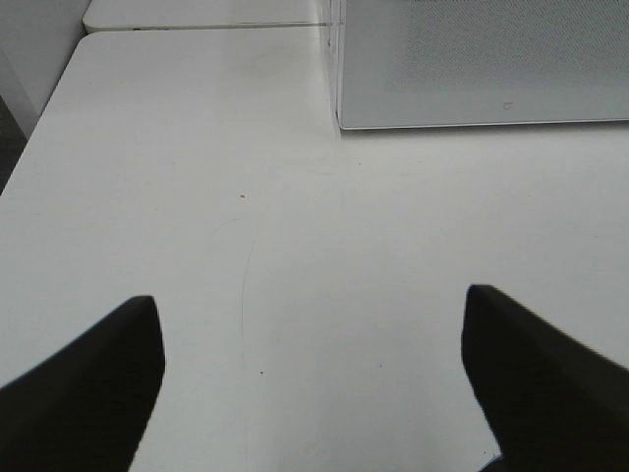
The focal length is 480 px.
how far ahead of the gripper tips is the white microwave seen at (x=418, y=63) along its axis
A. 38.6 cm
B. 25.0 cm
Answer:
A. 38.6 cm
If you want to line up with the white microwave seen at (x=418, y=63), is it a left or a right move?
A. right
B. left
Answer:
A. right
